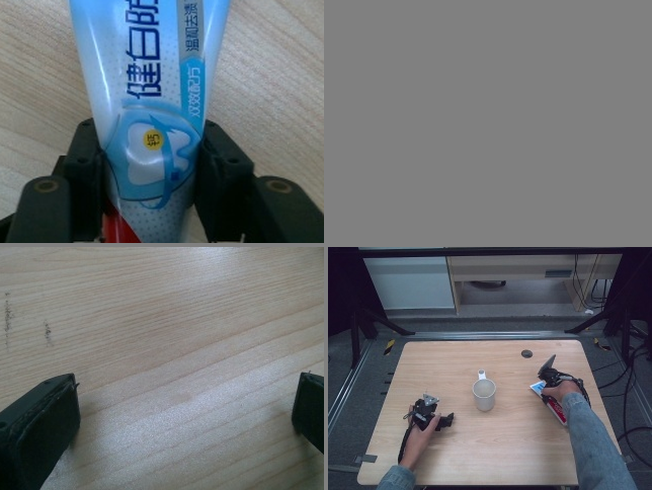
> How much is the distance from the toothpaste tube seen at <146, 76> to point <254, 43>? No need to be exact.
5 cm
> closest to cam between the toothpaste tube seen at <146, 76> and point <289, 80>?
The toothpaste tube seen at <146, 76>
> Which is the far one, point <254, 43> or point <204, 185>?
Point <254, 43>
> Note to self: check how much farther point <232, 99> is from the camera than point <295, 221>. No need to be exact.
5 cm
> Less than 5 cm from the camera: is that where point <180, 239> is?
No
